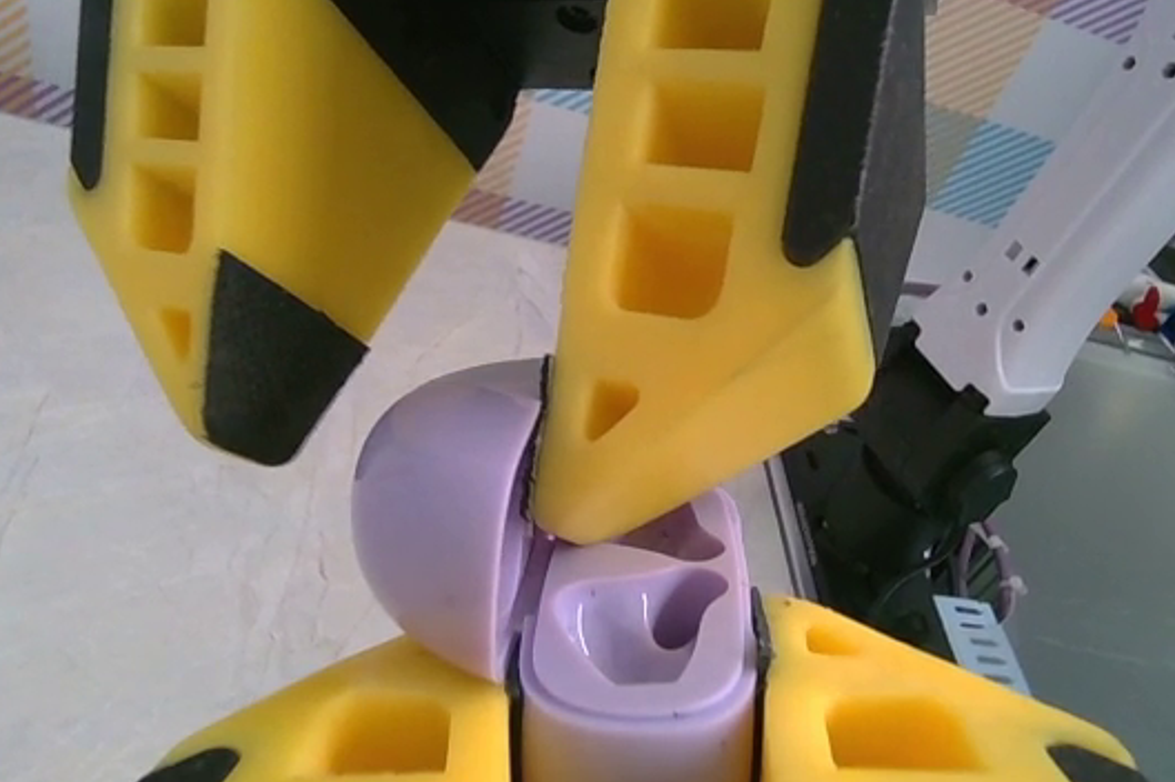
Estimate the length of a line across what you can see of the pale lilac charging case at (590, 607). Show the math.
Actual size ~ 3.0 cm
Opposite edges: (387, 607), (749, 607)
Size in the image = 749 - 387 = 362 px
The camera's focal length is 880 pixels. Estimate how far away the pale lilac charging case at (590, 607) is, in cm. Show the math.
Depth = focal length * actual size / size in the image = 880 * 3.0 / 362 = 7.3 cm
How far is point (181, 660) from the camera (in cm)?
34.5
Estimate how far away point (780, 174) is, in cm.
7.2
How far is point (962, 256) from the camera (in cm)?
78.8
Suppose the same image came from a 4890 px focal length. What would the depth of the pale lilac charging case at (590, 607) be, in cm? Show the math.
Depth = focal length * actual size / size in the image = 4890 * 3.0 / 362 = 40.5 cm
